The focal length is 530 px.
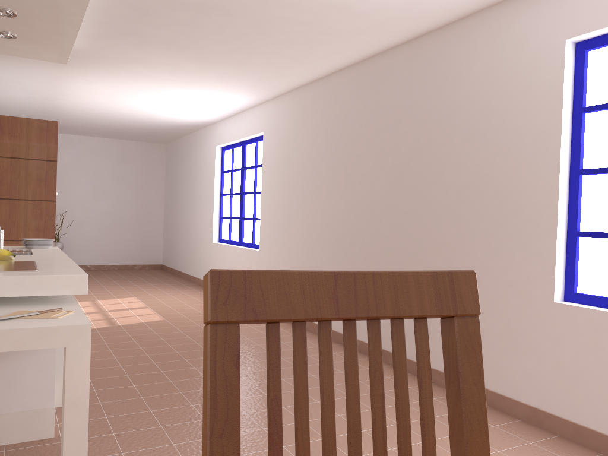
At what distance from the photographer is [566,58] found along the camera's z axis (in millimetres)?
2874

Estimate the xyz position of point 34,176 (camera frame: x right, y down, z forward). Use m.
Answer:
(-2.65, -0.51, 5.19)

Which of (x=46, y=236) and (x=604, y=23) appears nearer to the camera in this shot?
(x=604, y=23)

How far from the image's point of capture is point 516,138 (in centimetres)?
313

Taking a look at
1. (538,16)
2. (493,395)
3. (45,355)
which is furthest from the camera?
(493,395)

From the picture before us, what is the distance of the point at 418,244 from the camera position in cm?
387

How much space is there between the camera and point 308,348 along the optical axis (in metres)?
4.54

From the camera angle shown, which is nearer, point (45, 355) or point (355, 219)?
point (45, 355)

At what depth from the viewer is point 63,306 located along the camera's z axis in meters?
2.57

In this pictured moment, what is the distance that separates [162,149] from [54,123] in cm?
523

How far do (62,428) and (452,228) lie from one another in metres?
2.58

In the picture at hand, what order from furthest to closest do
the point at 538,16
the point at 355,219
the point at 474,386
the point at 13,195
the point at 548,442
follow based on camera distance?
the point at 13,195
the point at 355,219
the point at 538,16
the point at 548,442
the point at 474,386

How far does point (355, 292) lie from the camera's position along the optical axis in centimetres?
61

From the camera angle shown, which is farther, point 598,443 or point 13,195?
point 13,195

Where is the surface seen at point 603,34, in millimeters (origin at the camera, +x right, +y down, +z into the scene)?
(1570, -1016, 2760)

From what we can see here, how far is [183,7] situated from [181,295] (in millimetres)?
4466

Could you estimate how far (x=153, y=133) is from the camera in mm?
9195

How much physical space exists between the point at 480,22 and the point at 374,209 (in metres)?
1.61

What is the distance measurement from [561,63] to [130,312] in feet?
15.9

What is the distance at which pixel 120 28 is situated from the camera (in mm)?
3962

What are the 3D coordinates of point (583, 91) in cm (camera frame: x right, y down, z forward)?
(152, -74, 286)

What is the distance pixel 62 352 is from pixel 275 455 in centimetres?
281

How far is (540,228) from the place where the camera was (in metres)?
2.98
